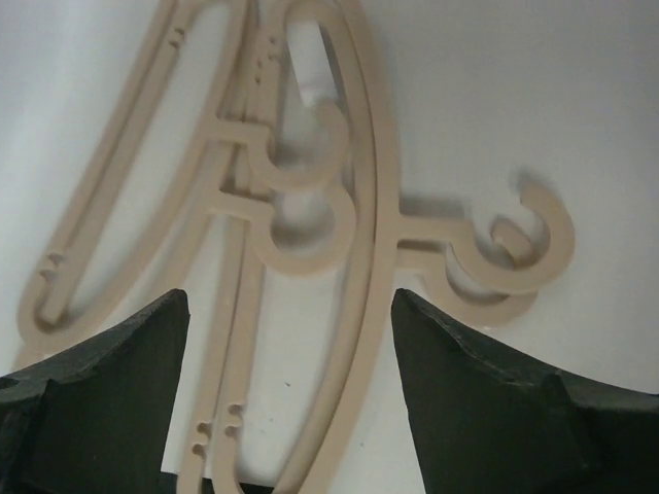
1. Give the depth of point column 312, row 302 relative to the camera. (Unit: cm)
about 33.4 centimeters
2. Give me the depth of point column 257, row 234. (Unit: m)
about 0.339 meters
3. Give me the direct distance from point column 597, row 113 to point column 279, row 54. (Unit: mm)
about 251 millimeters
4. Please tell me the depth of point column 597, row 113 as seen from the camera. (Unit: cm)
about 34.6 centimeters
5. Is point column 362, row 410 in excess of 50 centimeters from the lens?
no
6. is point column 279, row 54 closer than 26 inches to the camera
yes
